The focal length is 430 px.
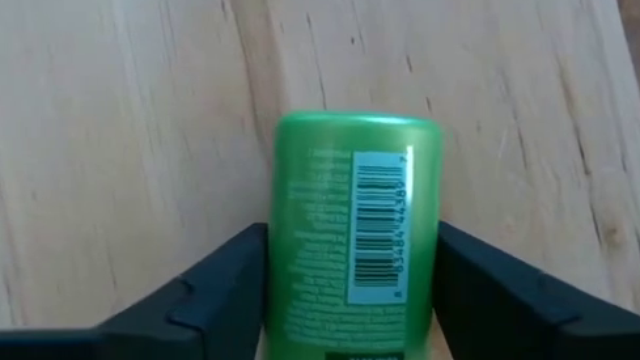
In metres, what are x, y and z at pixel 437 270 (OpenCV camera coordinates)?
(0.026, 0.020, 0.094)

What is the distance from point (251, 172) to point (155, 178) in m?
0.025

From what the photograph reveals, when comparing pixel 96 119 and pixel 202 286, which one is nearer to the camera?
pixel 202 286

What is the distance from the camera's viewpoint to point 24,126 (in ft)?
0.362

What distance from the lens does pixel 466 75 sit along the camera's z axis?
0.328 ft

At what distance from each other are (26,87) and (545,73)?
131 millimetres

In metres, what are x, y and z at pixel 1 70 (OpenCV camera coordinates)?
(-0.086, -0.030, 0.110)

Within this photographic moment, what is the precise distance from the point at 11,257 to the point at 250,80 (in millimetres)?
80

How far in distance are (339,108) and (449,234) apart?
0.039 m

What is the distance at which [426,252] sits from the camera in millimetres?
86

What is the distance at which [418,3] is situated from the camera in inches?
3.95

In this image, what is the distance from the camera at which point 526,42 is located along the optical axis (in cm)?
9.8

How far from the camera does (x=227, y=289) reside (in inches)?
2.75

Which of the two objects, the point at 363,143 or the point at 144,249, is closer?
the point at 363,143

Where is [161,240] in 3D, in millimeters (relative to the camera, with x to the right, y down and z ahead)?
(-40, 15, 108)

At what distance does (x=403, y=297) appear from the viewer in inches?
3.28

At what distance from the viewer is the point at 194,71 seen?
106mm

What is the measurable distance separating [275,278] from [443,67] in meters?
0.062

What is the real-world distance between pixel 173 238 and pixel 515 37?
96mm

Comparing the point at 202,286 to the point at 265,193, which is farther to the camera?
the point at 265,193

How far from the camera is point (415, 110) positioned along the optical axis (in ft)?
0.332
